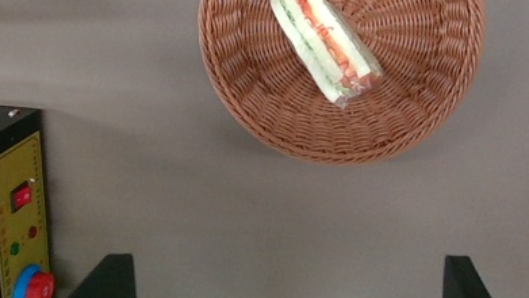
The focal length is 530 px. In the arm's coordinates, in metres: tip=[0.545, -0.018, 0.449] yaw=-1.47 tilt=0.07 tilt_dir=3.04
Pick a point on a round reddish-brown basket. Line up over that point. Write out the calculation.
Round reddish-brown basket: at (248, 62)
Spot straight below the gripper: (322, 66)
Gap right in the image ≈ -0.086 m
Gap up in the image ≈ -0.013 m
Image right, in the arm's axes = (cos(yaw), sin(yaw)) = (cos(-1.47), sin(-1.47)) = (0.101, -0.995)
Image up, in the arm's axes = (-sin(yaw), cos(yaw)) = (0.995, 0.101)
Move = gap right · image right + gap up · image up = -0.086 · (0.101, -0.995) + (-0.013) · (0.995, 0.101) = (-0.022, 0.084) m
New position = tip + move = (0.545, -0.018) + (-0.022, 0.084) = (0.523, 0.066) m
Distance to move = √((-0.022)² + 0.084²) = 0.087 m
Lined up to begin with (within 0.02 m)? 0.087 ≥ 0.02, so no
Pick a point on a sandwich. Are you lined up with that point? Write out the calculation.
Sandwich: at (325, 38)
Spot straight below the gripper: (322, 66)
Gap right in the image ≈ 0.003 m
Gap up in the image ≈ 0.024 m
Image right, in the arm's axes = (cos(yaw), sin(yaw)) = (cos(-1.47), sin(-1.47)) = (0.101, -0.995)
Image up, in the arm's axes = (-sin(yaw), cos(yaw)) = (0.995, 0.101)
Move = gap right · image right + gap up · image up = 0.003 · (0.101, -0.995) + 0.024 · (0.995, 0.101) = (0.024, -0.001) m
New position = tip + move = (0.545, -0.018) + (0.024, -0.001) = (0.569, -0.019) m
Distance to move = √(0.024² + (-0.001)²) = 0.024 m
Lined up (within 0.02 m)? 0.024 ≥ 0.02, so no
